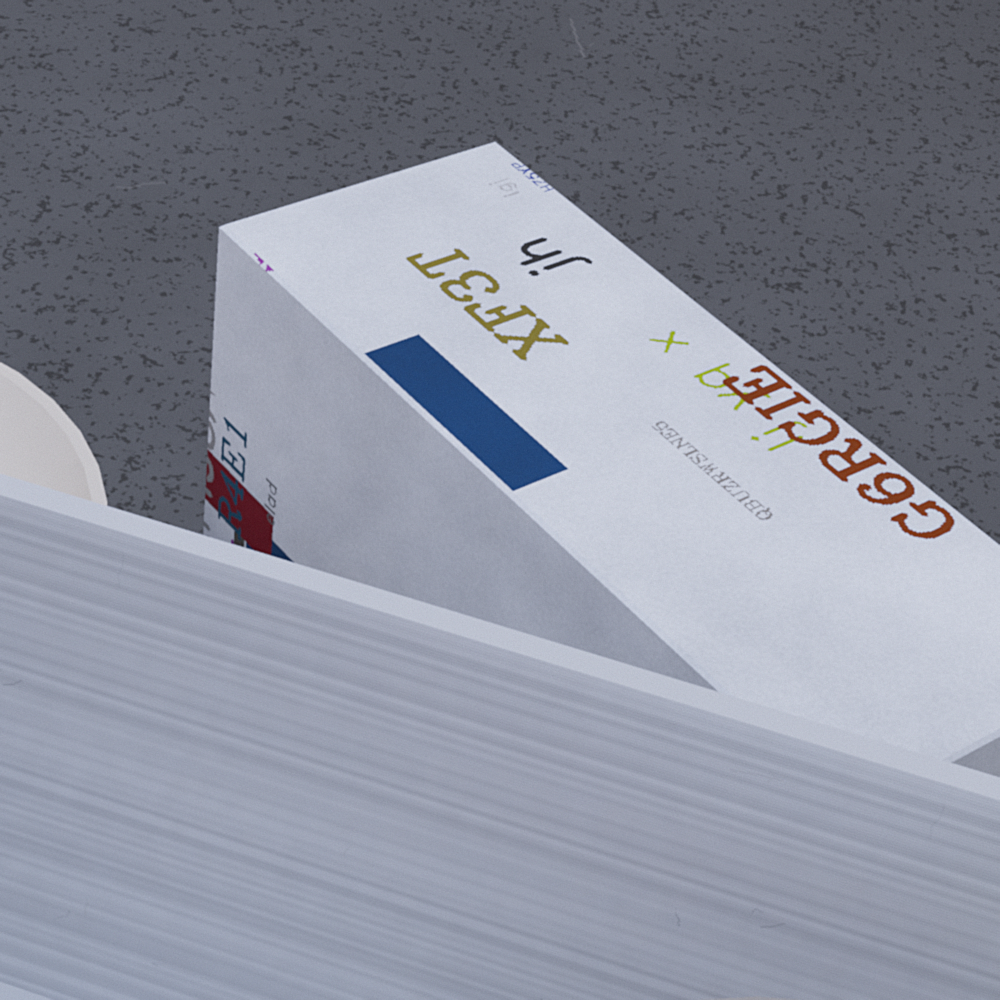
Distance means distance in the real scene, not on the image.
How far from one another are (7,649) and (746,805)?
12.1 cm

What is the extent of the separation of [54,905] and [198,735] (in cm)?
5.9

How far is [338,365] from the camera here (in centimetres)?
45.2

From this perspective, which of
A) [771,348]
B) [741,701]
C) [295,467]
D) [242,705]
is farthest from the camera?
[771,348]

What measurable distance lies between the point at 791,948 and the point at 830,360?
278 mm

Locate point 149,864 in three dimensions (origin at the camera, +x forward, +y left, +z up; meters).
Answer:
(0.418, 0.059, -0.062)

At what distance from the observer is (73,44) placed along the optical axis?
28.10 inches

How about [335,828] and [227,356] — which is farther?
[227,356]

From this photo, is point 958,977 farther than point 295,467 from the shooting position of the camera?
No

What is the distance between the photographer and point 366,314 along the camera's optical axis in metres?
0.45

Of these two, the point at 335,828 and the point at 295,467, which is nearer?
the point at 335,828

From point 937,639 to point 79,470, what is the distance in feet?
0.65

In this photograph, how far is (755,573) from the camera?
1.346 feet

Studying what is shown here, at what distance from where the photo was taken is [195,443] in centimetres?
58.1

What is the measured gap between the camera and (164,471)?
57.2 cm

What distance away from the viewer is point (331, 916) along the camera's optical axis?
41.2 centimetres

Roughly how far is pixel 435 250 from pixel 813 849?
15.6 centimetres

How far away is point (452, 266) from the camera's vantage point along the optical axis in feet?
1.54

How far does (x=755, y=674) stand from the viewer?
15.41 inches

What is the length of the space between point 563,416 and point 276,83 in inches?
11.91

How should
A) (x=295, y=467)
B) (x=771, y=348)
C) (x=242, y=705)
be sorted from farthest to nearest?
(x=771, y=348)
(x=295, y=467)
(x=242, y=705)

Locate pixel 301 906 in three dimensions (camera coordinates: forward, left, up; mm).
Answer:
(413, 33, -68)

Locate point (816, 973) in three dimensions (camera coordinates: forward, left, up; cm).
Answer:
(38.4, -4.9, -7.4)
